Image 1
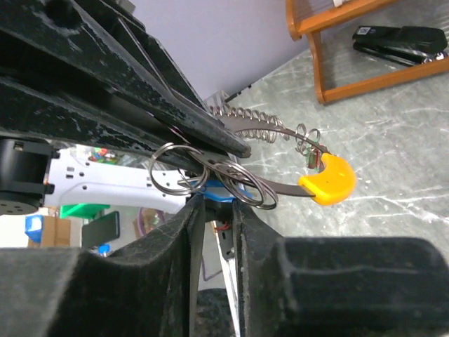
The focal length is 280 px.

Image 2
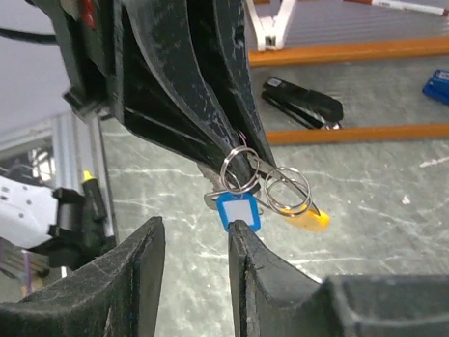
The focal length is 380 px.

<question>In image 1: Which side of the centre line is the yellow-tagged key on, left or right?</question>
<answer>right</answer>
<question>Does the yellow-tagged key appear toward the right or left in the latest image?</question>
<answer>right</answer>
